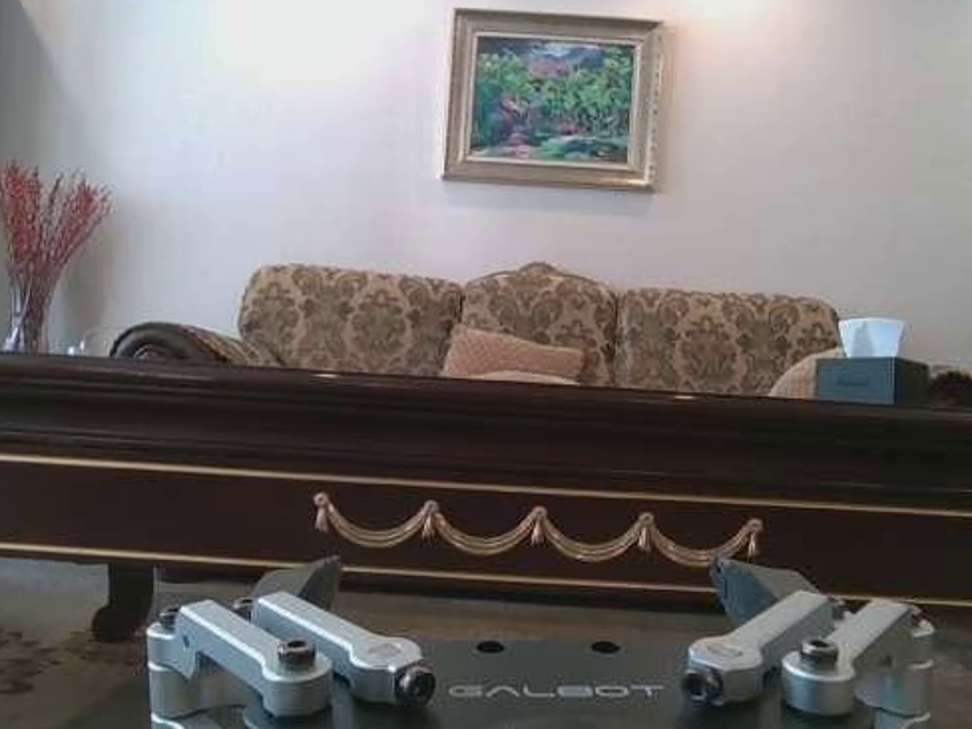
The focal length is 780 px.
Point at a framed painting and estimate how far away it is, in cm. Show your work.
Position in the image: (554, 94)
Edges: (451, 93), (658, 106)
Span in the image = √((658 − 451)² + (106 − 93)²) = 207 px
Real span ≈ 79.4 cm
Distance from the camera = focal length × real span ÷ span in the image = 780 × 79.4 ÷ 207 = 299.2 cm
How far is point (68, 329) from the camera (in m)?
2.982
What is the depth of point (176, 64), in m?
3.021
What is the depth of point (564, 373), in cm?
253.1
